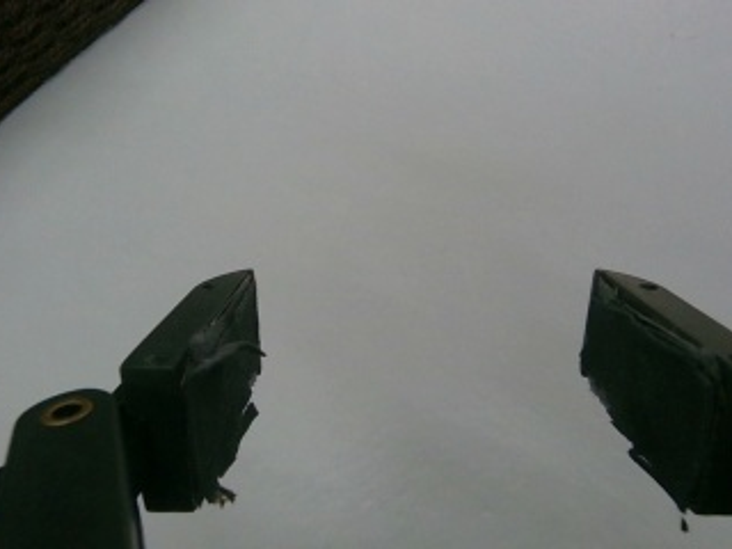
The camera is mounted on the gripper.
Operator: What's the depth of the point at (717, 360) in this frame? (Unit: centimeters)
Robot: 6.5 cm.
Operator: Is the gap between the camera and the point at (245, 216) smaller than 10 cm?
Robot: Nope.
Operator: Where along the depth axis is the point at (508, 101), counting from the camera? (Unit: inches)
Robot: 9.4 in.
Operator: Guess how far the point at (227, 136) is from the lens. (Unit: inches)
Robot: 10.4 in.
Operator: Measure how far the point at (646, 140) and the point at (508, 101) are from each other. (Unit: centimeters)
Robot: 6.4 cm.
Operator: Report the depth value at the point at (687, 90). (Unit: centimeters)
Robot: 22.3 cm.
